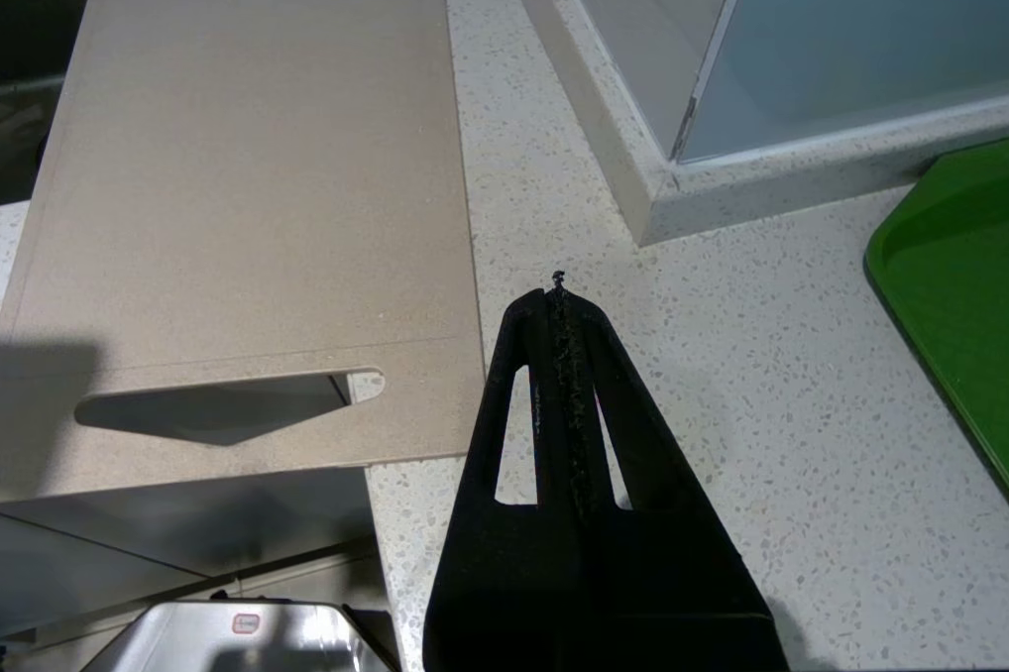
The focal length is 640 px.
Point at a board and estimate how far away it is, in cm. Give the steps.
Position in the image: (252, 203)
Opposite edges: (19, 244), (465, 199)
Size in pixels = sqrt((465 - 19)**2 + (244 - 199)**2) = 448 px
Actual size ~ 26.2 cm
Distance = focal length * actual size / size in pixels = 640 * 26.2 / 448 = 37.4 cm
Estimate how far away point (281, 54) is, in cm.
43.8
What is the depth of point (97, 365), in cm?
32.5
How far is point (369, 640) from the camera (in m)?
0.793
